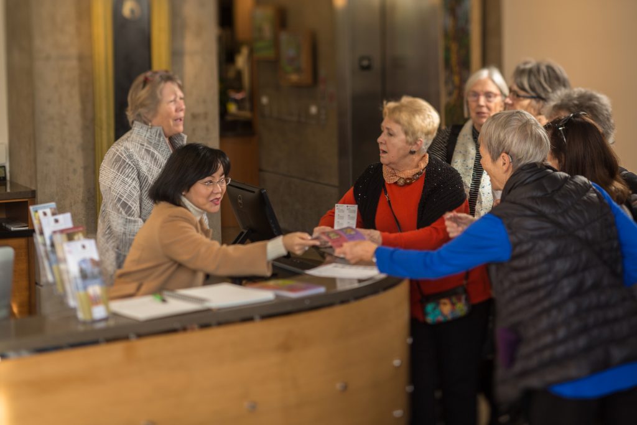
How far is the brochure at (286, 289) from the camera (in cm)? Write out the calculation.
Edge pixels: (255, 282), (324, 293)
Physical span ~ 27.5 cm
Span in the image = sqrt((324 - 255)**2 + (293 - 282)**2) = 70 px
Focal length ~ 890 px
Distance = focal length * physical span / span in the image = 890 * 27.5 / 70 = 349.6 cm
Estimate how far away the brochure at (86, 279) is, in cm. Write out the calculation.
Edge pixels: (78, 239), (95, 321)
Physical span ~ 29.2 cm
Span in the image = sqrt((95 - 78)**2 + (321 - 239)**2) = 84 px
Distance = focal length * physical span / span in the image = 890 * 29.2 / 84 = 309.4 cm
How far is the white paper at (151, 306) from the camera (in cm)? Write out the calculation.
Edge pixels: (113, 313), (195, 303)
Physical span ~ 30.1 cm
Span in the image = sqrt((195 - 113)**2 + (313 - 303)**2) = 83 px
Distance = focal length * physical span / span in the image = 890 * 30.1 / 83 = 322.8 cm
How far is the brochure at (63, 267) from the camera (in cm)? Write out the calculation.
Edge pixels: (62, 229), (74, 307)
Physical span ~ 28.9 cm
Span in the image = sqrt((74 - 62)**2 + (307 - 229)**2) = 79 px
Distance = focal length * physical span / span in the image = 890 * 28.9 / 79 = 325.6 cm
